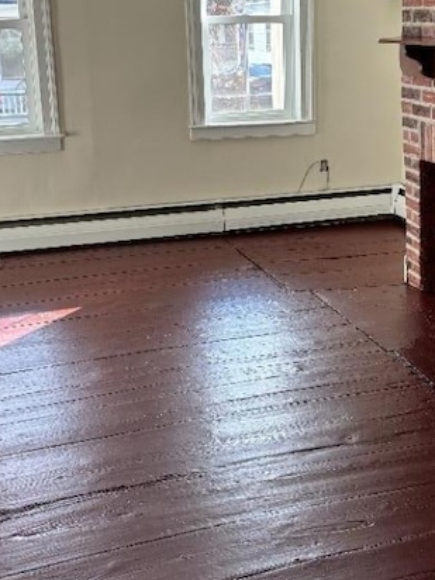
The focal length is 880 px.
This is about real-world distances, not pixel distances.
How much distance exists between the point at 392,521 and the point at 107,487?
2.88 feet

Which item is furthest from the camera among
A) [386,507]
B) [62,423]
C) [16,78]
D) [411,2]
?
[16,78]

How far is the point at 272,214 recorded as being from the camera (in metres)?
5.81

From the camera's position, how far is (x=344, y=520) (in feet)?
8.43

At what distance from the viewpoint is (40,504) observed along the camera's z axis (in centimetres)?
277

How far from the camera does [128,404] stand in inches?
133

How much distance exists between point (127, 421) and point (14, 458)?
41 cm

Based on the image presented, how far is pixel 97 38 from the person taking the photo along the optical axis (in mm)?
5304

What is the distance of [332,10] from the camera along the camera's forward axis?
5.55 meters

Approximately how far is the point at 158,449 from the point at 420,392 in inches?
39.8

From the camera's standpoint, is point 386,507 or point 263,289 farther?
point 263,289

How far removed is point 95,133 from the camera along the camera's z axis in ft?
18.0

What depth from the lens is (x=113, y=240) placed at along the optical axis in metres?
5.64

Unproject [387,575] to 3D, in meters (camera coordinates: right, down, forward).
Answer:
(0.44, 0.73, 2.32)

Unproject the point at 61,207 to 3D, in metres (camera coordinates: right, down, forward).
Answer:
(-0.96, -0.52, 5.57)

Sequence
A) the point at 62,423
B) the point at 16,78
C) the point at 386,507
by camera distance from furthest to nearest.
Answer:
1. the point at 16,78
2. the point at 62,423
3. the point at 386,507

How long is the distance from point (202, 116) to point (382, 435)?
10.2ft

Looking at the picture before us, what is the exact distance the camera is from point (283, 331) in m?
4.02

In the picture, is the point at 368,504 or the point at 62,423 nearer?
the point at 368,504

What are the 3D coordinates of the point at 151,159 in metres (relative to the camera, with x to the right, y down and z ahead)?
(-0.42, -0.83, 5.62)

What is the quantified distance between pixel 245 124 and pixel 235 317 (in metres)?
1.86

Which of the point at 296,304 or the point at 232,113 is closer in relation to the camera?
the point at 296,304

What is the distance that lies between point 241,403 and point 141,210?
2570 millimetres
